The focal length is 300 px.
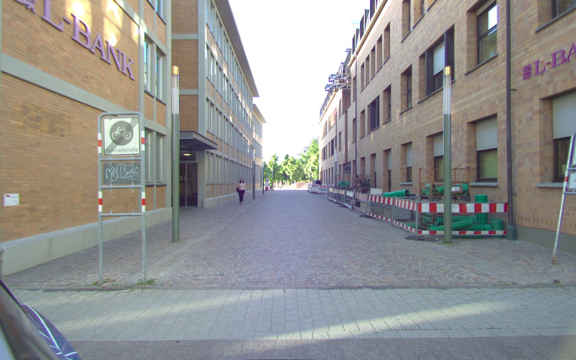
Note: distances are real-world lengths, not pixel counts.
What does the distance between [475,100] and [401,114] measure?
6400 millimetres

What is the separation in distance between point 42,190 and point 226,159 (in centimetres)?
1898

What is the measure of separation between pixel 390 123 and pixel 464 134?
25.1 ft

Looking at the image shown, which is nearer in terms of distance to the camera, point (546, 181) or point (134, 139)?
point (134, 139)

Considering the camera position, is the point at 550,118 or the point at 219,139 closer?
the point at 550,118

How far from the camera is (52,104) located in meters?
6.25

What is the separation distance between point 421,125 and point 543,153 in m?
6.70

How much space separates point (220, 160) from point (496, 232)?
18084 millimetres

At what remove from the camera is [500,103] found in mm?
8691

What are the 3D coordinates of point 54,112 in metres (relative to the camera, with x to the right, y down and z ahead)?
(-4.85, -1.37, 6.35)

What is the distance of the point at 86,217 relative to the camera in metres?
7.40

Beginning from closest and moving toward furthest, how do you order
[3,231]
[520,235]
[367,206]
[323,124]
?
[3,231] → [520,235] → [367,206] → [323,124]

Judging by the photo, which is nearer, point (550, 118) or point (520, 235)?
point (550, 118)

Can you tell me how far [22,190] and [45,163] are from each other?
0.77 meters

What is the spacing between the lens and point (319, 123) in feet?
189

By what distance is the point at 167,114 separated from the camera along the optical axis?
1227 cm

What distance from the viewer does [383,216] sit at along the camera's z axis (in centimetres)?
1156

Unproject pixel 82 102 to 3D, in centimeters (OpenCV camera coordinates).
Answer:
(-486, -179, 722)

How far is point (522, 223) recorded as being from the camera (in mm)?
7888

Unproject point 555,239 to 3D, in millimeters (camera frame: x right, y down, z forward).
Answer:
(6287, 1366, 6923)

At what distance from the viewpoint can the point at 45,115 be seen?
6120 millimetres

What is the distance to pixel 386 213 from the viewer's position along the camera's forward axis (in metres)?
12.4

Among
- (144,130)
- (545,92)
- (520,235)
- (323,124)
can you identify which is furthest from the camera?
(323,124)
